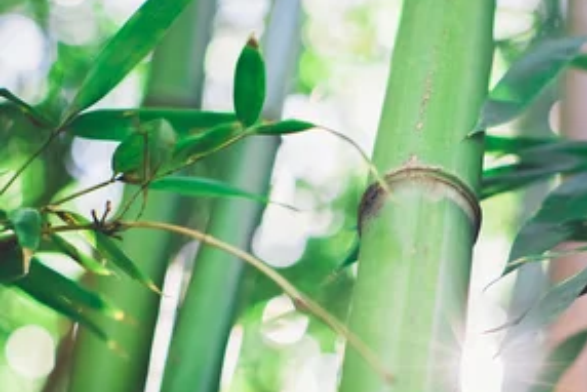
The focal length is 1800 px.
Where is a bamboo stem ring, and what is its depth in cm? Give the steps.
Position in the image: (425, 183)
Opposite edges: (366, 191), (475, 193)
Span in the image = sqrt((475 - 366)^2 + (193 - 191)^2) = 109 px
Real span ≈ 4.9 cm
Distance from the camera = focal length * real span / span in the image = 1800 * 4.9 / 109 = 80.9 cm
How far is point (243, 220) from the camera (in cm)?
105.3
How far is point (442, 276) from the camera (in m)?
0.783
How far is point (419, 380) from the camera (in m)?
0.760
